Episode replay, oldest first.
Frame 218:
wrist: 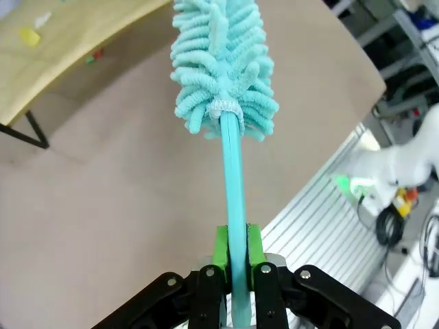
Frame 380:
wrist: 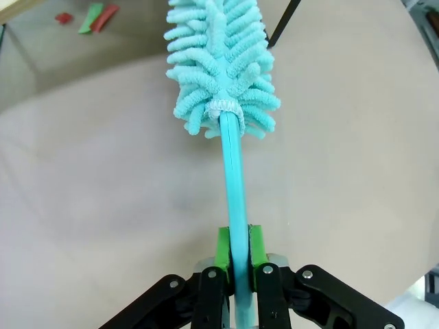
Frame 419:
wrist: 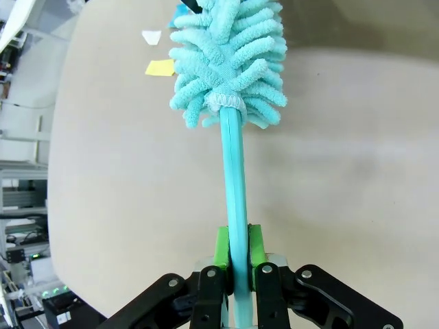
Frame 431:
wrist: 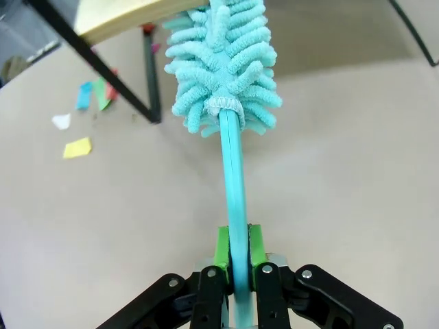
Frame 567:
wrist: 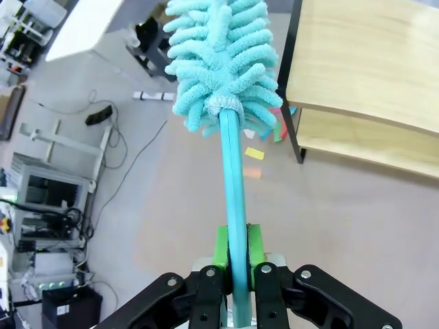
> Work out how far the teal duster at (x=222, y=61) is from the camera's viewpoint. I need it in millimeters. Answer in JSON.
{"value_mm": 119}
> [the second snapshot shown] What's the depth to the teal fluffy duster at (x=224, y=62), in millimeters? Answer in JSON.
{"value_mm": 123}
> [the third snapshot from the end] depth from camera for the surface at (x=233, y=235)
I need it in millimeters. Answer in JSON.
{"value_mm": 120}
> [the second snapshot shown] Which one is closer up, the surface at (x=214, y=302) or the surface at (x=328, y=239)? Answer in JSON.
{"value": "surface at (x=214, y=302)"}
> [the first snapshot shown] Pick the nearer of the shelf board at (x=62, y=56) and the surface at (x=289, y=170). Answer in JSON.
{"value": "shelf board at (x=62, y=56)"}
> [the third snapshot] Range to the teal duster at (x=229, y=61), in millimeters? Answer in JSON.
{"value_mm": 121}
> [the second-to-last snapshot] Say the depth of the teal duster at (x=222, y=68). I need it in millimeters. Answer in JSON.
{"value_mm": 122}
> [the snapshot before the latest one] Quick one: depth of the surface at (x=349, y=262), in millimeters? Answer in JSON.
{"value_mm": 226}
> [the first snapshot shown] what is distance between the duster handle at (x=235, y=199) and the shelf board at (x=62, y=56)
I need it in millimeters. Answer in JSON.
{"value_mm": 307}
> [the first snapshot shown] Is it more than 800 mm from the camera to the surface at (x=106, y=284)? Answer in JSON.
{"value": false}
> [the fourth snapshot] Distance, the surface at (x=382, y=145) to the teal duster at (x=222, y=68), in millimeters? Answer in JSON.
{"value_mm": 220}
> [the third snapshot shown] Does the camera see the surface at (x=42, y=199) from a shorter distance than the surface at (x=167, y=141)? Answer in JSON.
{"value": false}
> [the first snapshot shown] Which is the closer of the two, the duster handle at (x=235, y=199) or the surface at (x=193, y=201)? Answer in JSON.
{"value": "duster handle at (x=235, y=199)"}
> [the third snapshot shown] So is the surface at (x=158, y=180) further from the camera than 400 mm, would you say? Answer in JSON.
{"value": false}
